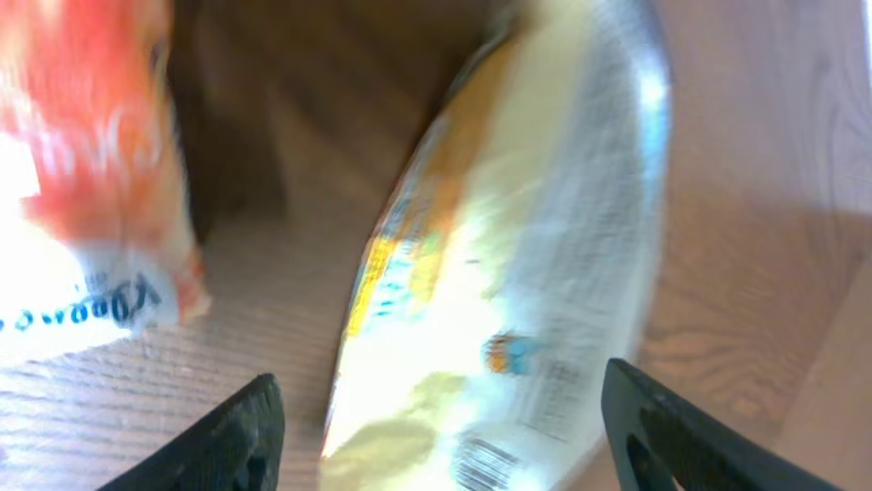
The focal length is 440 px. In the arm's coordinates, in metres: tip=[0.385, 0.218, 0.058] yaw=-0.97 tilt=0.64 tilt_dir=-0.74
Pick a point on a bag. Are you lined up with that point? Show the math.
Bag: pixel (101, 268)
Spot straight below the gripper: (315, 301)
Gap right in the picture ≈ -0.053 m
Gap up in the picture ≈ 0.031 m
Picture right, in the arm's axes = (cos(yaw), sin(yaw)) = (cos(-0.97), sin(-0.97)) = (0.565, -0.825)
Picture up, in the arm's axes = (-sin(yaw), cos(yaw)) = (0.825, 0.565)
Move = gap right · picture right + gap up · picture up = -0.053 · (0.565, -0.825) + 0.031 · (0.825, 0.565) = (-0.004, 0.061) m
New position = tip + move = (0.385, 0.218) + (-0.004, 0.061) = (0.381, 0.279) m
Distance to move = √((-0.004)² + 0.061²) = 0.061 m
Lined up (within 0.02 m)? 0.061 ≥ 0.02, so no
